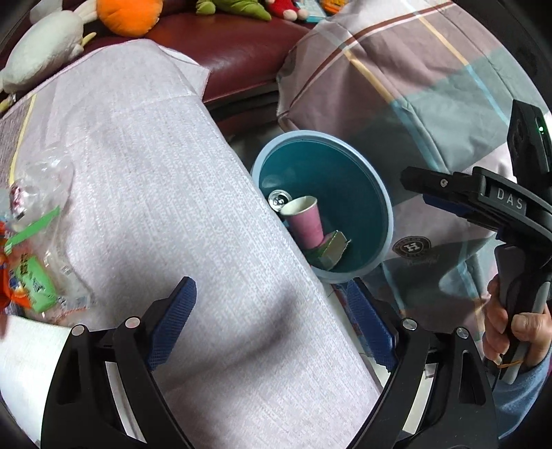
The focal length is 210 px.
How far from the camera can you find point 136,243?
0.447 feet

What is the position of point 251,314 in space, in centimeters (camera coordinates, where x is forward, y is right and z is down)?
(14.4, -1.4, 6.5)

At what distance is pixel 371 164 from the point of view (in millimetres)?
354

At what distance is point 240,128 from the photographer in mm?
634

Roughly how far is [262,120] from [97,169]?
61.8 centimetres

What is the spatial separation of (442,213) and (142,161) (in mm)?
409

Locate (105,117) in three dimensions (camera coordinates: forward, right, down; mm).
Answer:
(158, -181, -118)

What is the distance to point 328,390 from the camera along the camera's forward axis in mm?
137

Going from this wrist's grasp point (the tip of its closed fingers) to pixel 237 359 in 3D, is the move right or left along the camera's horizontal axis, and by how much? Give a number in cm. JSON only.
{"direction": "left", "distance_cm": 2.3}

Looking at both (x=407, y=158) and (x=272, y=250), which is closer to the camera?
(x=272, y=250)

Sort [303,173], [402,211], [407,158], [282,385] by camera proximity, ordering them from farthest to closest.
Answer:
[303,173]
[402,211]
[407,158]
[282,385]

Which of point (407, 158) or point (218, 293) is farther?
point (407, 158)

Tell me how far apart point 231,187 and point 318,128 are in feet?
0.947

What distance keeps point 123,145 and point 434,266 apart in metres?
0.517

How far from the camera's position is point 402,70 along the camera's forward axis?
236 mm

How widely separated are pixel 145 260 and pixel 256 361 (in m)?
0.111

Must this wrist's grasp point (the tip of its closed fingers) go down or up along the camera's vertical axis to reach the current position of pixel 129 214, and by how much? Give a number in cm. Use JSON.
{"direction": "up", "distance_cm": 4.3}

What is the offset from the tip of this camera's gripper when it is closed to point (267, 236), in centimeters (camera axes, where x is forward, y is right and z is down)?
(3.8, -0.2, -2.5)

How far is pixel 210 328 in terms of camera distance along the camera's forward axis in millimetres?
132

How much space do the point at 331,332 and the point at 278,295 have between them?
0.059 m

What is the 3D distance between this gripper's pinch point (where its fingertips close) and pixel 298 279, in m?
0.042

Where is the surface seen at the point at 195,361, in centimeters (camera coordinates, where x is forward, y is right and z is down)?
(12.0, -5.3, 9.7)

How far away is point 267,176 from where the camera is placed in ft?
1.188

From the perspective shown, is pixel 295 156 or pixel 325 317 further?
pixel 295 156

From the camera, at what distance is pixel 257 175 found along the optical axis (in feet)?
0.844

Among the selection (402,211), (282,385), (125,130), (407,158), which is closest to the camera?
(282,385)

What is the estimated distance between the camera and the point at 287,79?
0.415 m
